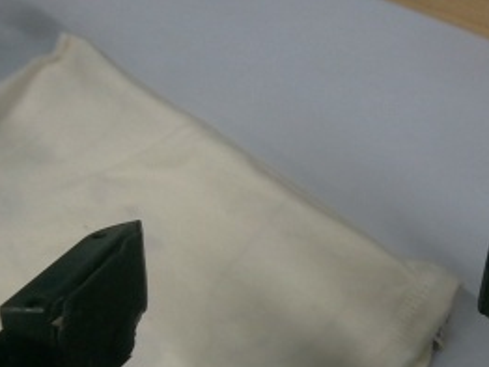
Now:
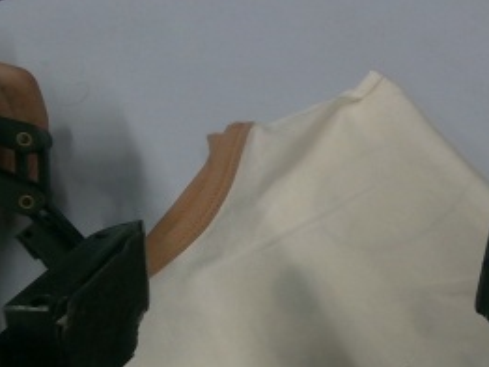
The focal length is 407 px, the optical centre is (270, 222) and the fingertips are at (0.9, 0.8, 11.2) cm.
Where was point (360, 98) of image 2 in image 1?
[58, 56]
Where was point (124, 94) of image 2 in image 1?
out of view
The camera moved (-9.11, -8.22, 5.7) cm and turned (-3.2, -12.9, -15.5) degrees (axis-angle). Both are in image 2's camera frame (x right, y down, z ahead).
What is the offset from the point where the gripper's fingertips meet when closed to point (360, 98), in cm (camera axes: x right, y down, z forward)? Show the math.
Same point in image 1: (58, 56)
Lens distortion: small
Corrected for the turn = (58, 56) rotated by (3.2, 12.9, 15.5) degrees = (210, 6)
Parallax in x = 210 − 360 = -150 px
Pixels from centre = 210 − 270 = -60 px
Depth = (focal length × move right − pixels from centre × move ahead) / parallax = (407 × (-9.11) − (-60) × 5.7) / (-150) = (-3707.77 − (-342)) / (-150) = -3365.77 / (-150) = 22.4 cm
Right of the camera = (x − centre x) × depth / focal length = (360 − 270) × 22.4 / 407 = 5.0 cm
Down from the camera = (y − centre y) × depth / focal length = (98 − 222) × 22.4 / 407 = -6.8 cm
From the fingertips = (right, down, depth) − fingertips = (5.0, -6.8, 22.4) − (0.9, 0.8, 11.2) = (4.1, -7.6, 11.2) cm
If I closed now, would that point be between the fingertips? no
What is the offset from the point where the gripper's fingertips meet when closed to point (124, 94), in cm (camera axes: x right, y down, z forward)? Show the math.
Same point in image 1: out of view, so can't triangulate
Depth by eye ≈ 25.6 cm
Right of the camera ≈ -9.3 cm
Down from the camera ≈ -8.2 cm
From the fingertips = (right, down, depth) − fingertips = (-9.3, -8.2, 25.6) − (0.9, 0.8, 11.2) = (-10.2, -9.0, 14.4) cm
If I closed now, would that point be between the fingertips? no
